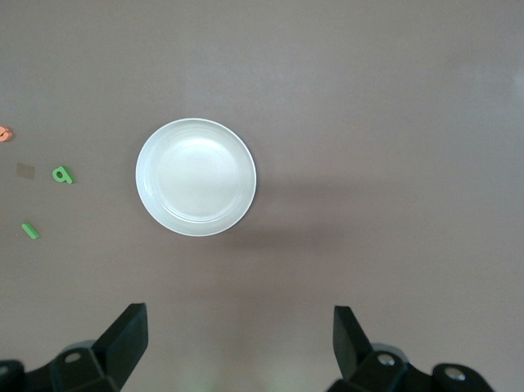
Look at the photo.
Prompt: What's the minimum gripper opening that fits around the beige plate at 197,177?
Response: 20.0 cm

